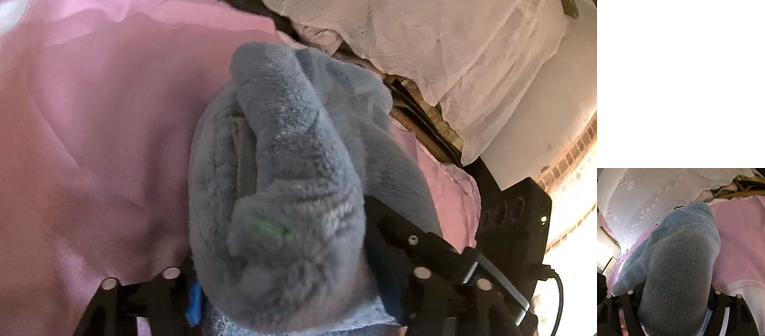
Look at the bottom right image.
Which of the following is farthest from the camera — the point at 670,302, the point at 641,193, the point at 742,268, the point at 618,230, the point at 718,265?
the point at 618,230

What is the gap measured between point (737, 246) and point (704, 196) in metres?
0.38

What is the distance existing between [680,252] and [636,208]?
702 millimetres

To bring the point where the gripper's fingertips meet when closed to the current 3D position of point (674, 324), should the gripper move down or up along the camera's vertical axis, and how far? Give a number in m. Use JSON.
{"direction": "down", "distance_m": 0.019}

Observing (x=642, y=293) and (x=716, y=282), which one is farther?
(x=716, y=282)

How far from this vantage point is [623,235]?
0.74 m

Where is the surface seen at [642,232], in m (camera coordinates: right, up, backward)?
(-0.386, 0.201, -0.732)

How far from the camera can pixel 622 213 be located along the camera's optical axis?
1.912ft

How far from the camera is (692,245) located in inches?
3.61

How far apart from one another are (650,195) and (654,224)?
265mm

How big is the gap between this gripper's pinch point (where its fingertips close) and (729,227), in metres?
0.18

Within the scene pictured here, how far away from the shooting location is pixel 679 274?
7.6 cm

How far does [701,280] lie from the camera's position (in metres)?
0.08

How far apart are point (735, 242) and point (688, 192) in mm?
412

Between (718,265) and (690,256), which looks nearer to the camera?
(690,256)

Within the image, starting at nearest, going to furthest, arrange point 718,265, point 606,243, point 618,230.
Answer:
point 718,265, point 618,230, point 606,243

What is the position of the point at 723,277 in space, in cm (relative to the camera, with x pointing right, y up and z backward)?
(7.1, -4.1, -11.4)

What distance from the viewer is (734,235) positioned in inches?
6.04

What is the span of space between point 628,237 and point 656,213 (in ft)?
1.62

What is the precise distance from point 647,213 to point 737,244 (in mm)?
654

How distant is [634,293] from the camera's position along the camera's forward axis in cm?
7.0

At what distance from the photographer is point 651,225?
65.2cm

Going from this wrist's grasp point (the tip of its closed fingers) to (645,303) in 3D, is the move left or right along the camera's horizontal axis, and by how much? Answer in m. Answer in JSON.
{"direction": "left", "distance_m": 0.027}

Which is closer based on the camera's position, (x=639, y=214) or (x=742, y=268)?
(x=742, y=268)

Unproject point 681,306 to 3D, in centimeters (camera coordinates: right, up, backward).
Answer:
(0.2, -4.8, -5.9)

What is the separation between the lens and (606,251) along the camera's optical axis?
3.403ft

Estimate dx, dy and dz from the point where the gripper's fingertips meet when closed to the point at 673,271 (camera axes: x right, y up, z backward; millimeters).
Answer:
(2, 25, 49)
